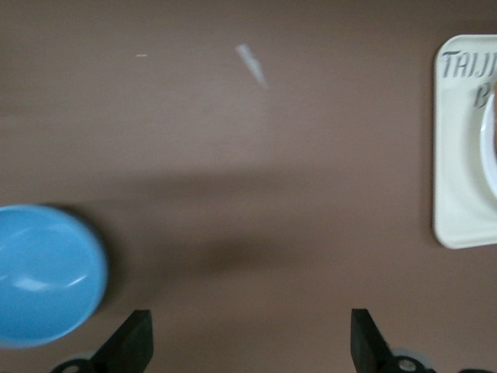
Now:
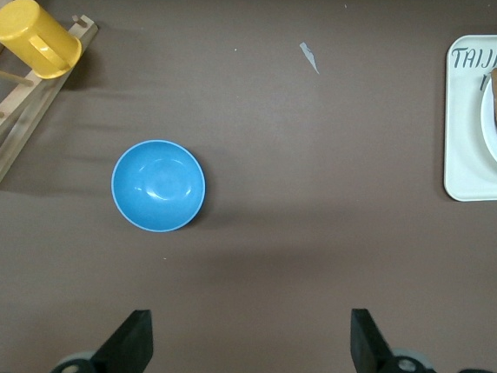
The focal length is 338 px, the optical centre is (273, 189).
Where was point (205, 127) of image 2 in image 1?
[102, 172]
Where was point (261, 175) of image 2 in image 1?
[191, 235]
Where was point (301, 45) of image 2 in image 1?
[239, 49]
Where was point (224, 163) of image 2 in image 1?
[136, 223]
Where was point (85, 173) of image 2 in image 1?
out of view
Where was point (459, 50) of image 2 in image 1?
[449, 55]
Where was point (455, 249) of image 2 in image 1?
[448, 307]
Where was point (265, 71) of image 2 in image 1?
[188, 87]
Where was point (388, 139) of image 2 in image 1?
[363, 175]
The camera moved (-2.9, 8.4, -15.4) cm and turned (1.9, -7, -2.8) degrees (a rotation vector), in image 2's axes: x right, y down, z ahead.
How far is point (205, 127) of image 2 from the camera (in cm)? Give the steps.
In image 1: (102, 172)
Lens distortion: small
With the camera's turn undone = (102, 172) rotated by (-1.9, 7, 2.8) degrees = (152, 177)
Disparity in x = 152 - 205 = -53 px
Pixels from centre = 152 - 273 = -121 px
Depth = (focal length * move right - pixels from centre * move ahead) / disparity = (338 * (-2.9) - (-121) * (-15.4)) / (-53) = (-980.2 - 1863.4) / (-53) = -2843.6 / (-53) = 53.7 cm
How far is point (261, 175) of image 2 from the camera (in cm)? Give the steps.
In image 1: (191, 235)
Lens distortion: small
With the camera's turn undone = (191, 235) rotated by (-1.9, 7, 2.8) degrees = (231, 242)
Disparity in y = 242 - 175 = 67 px
Pixels from centre = 242 - 189 = 53 px
Depth = (focal length * move down - pixels from centre * move ahead) / disparity = (338 * 8.4 - 53 * (-15.4)) / 67 = (2839.2 - (-816.2)) / 67 = 3655.4 / 67 = 54.6 cm
